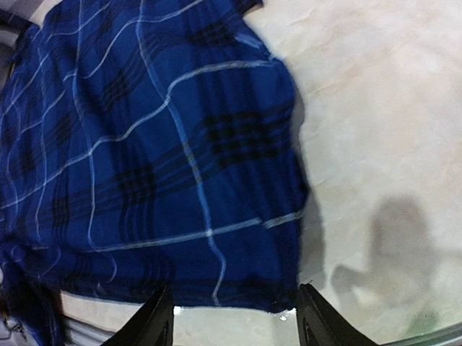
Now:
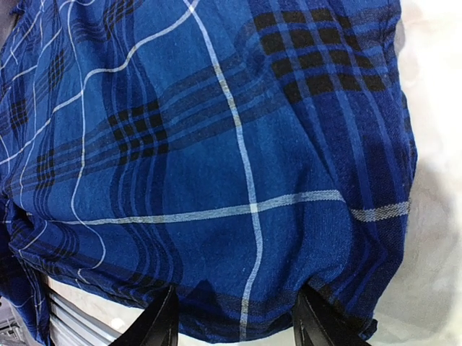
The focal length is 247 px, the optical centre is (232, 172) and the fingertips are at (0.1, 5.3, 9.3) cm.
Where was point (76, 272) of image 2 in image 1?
[95, 285]
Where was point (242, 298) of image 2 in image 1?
[218, 281]
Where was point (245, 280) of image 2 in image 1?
[217, 273]
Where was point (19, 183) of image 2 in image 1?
[34, 222]
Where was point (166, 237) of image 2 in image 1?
[160, 254]
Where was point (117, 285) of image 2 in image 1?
[131, 289]
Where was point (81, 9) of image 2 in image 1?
[82, 83]
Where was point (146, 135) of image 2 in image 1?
[142, 189]
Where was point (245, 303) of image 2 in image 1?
[219, 284]
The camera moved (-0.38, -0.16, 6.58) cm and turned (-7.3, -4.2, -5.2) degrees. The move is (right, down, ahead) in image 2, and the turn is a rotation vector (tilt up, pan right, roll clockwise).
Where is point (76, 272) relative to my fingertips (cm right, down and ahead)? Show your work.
In image 1: (95, 285)
Lens distortion: noticeable, but triangulation still works here
With the camera's turn undone = (95, 285) rotated by (7.3, 4.2, 5.2) degrees = (116, 235)
Shift in x = 116 - 76 = 40 px
Pixels from centre = 116 - 232 = -116 px
Depth = (focal length * move right - pixels from centre * move ahead) / shift = (247 * (-0.38) - (-116) * 6.58) / 40 = (-93.86 - (-763.28)) / 40 = 669.42 / 40 = 16.7 cm
Right of the camera ~ -13.1 cm
Down from the camera ~ 8.4 cm
From the fingertips = (right, down, depth) - fingertips = (-13.1, 8.4, 16.7) - (0.1, 5.3, 9.3) = (-13.2, 3.1, 7.4) cm
Is that point where the fingertips would close? no
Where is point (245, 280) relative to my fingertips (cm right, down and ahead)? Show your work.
In image 1: (217, 273)
Lens distortion: small
With the camera's turn undone = (217, 273) rotated by (7.3, 4.2, 5.2) degrees = (228, 237)
Shift in y = 237 - 280 = -43 px
Pixels from centre = 237 - 172 = 65 px
Depth = (focal length * move down - pixels from centre * move ahead) / shift = (247 * (-0.16) - 65 * 6.58) / (-43) = (-39.52 - 427.7) / (-43) = -467.22 / (-43) = 10.9 cm
Right of the camera ~ 0.6 cm
Down from the camera ~ 5.1 cm
From the fingertips = (right, down, depth) - fingertips = (0.6, 5.1, 10.9) - (0.1, 5.3, 9.3) = (0.5, -0.2, 1.6) cm
Is that point where the fingertips would close? maybe
